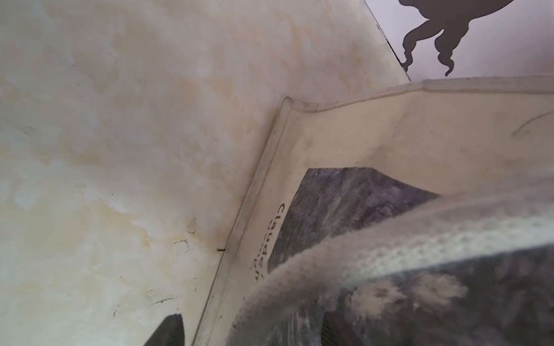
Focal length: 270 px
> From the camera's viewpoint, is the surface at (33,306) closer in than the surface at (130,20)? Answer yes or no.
Yes
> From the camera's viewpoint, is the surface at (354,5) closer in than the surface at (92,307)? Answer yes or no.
No
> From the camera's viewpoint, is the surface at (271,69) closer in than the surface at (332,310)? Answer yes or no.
No
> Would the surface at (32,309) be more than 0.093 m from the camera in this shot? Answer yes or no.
Yes
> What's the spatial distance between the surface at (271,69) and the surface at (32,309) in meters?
0.304 m
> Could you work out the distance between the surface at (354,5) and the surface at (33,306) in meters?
0.549 m
